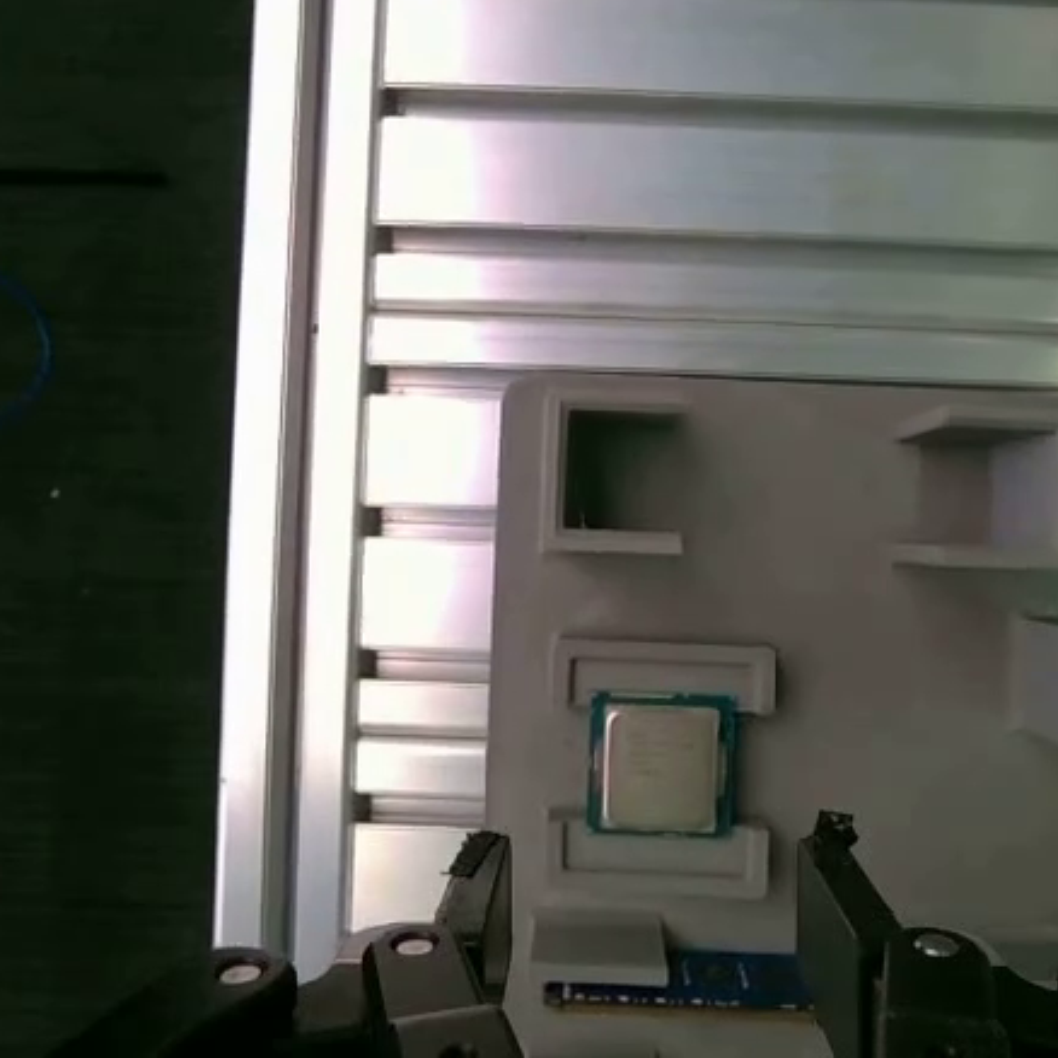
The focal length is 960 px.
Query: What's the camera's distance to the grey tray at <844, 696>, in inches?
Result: 10.3
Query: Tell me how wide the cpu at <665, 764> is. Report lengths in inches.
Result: 1.5
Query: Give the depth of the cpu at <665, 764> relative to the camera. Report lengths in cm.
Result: 24.6
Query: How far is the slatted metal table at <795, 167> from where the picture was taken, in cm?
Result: 27.2
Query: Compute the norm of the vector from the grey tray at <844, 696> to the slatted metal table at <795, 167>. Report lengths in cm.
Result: 14.9
